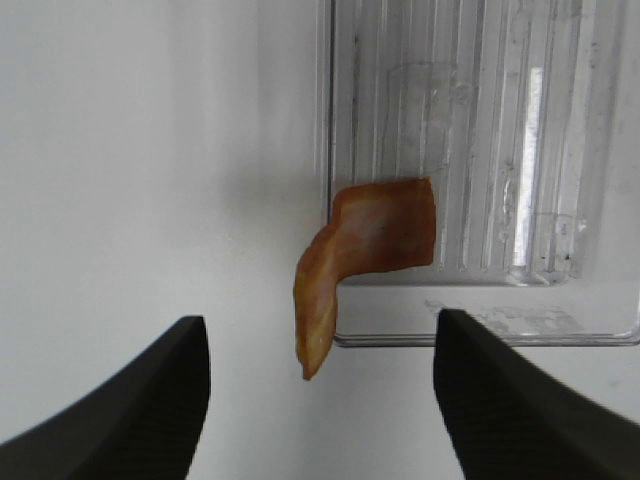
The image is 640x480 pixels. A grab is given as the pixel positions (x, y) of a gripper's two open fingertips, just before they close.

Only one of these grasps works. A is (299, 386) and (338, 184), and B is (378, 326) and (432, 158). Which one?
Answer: A

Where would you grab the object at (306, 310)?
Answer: [[257, 276], [364, 290]]

